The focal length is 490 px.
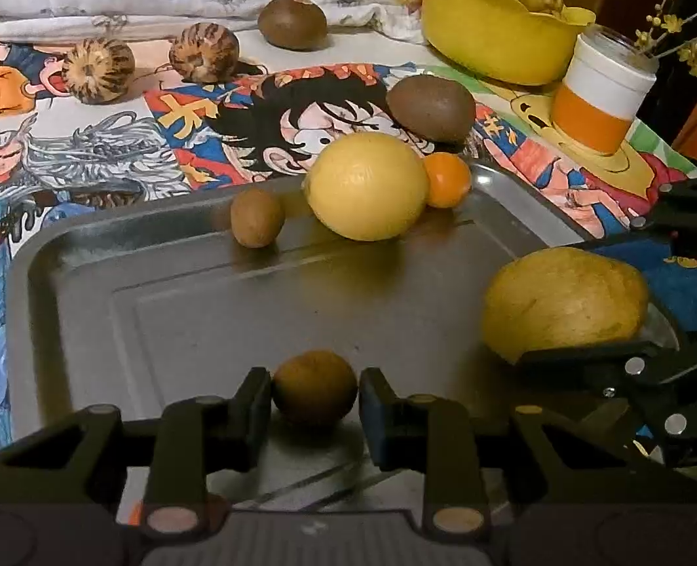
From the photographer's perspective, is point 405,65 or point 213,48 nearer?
point 213,48

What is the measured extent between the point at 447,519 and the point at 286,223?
0.200 meters

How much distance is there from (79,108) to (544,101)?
1.488ft

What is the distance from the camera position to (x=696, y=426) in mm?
109

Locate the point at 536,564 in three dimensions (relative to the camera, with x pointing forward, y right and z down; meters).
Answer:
(0.050, 0.024, 0.035)

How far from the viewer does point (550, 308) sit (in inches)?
6.71

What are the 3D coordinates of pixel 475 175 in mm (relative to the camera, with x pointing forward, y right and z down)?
(315, 86, -72)

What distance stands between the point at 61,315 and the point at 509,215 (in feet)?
0.856

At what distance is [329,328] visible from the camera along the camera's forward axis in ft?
0.673

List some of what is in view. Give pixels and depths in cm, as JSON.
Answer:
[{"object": "metal tray", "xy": [82, 305], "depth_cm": 18.3}, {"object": "small brown round fruit", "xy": [315, 387], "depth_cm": 14.9}]

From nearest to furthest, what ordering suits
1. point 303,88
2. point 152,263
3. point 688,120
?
point 152,263, point 303,88, point 688,120

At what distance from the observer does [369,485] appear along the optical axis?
159mm

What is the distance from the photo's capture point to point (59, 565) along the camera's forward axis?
0.044 m

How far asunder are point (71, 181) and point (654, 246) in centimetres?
29.7

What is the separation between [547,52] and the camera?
1.368 ft

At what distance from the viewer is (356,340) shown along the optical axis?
20.4cm

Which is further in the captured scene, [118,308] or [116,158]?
[116,158]

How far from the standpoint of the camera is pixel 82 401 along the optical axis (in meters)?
0.153
